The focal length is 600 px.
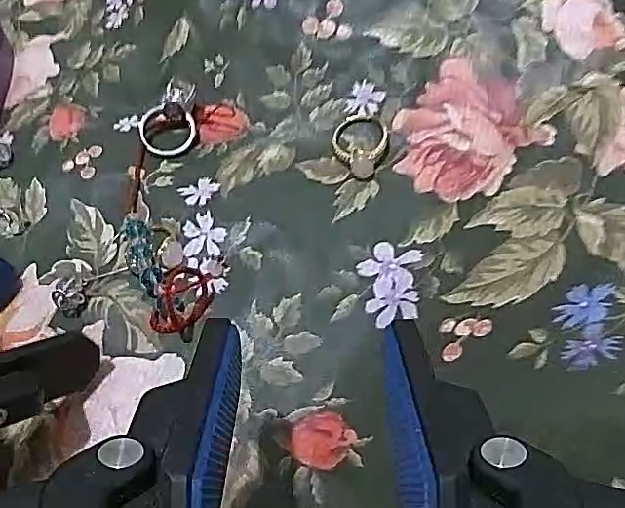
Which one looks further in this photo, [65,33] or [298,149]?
[65,33]

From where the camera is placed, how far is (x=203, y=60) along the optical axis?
227mm

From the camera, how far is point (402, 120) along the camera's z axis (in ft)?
0.67

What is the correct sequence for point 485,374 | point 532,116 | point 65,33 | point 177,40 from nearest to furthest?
point 485,374
point 532,116
point 177,40
point 65,33

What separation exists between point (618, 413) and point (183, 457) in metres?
0.08

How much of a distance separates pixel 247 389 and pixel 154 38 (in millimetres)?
155

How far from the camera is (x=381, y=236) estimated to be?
18.6cm

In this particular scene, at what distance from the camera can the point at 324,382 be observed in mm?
163

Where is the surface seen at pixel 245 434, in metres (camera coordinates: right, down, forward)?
(-0.018, 0.049, 0.157)

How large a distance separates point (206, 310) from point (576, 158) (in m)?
0.12

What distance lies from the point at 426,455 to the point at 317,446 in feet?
0.23

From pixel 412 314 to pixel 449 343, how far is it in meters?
0.02

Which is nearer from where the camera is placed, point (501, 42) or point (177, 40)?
point (501, 42)

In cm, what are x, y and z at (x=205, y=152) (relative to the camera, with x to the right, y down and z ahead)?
(-3.9, -3.6, 21.3)

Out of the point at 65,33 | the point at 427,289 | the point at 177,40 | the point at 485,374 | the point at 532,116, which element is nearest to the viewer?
the point at 485,374

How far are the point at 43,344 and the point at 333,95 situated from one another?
13.2cm

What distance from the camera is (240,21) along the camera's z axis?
22.4 centimetres

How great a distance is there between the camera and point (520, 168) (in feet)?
0.58

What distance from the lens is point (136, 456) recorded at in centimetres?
7.8

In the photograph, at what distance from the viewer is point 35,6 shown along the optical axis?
26.7 centimetres

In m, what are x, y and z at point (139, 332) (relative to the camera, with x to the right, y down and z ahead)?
(-0.051, 0.024, 0.175)

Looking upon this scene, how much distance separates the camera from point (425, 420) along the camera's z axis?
0.305 ft

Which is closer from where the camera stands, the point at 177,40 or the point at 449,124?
the point at 449,124
